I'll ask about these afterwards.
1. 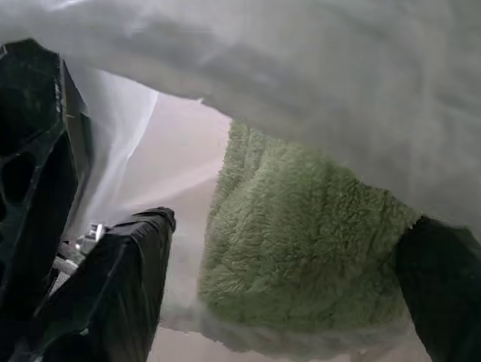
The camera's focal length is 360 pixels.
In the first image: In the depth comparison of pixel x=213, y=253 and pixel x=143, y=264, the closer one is pixel x=143, y=264.
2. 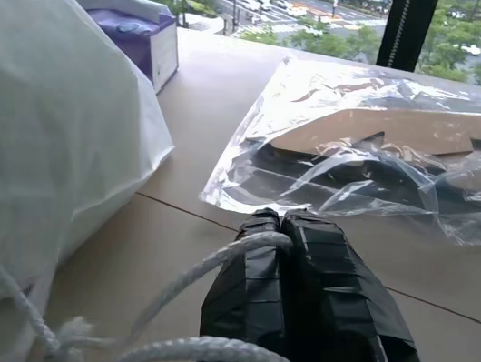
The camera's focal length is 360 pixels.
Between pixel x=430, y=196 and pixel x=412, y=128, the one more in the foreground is pixel x=430, y=196.
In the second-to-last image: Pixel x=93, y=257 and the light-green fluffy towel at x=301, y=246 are 2 inches apart.
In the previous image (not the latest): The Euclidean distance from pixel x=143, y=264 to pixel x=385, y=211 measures 2 inches.
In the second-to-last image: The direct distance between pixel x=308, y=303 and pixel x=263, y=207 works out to 1 inch.
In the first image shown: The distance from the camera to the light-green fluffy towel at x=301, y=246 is 3 inches.
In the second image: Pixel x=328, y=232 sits 3 inches from the camera.
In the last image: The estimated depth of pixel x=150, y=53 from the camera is 13 inches.
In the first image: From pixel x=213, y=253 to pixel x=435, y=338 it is 2 inches.
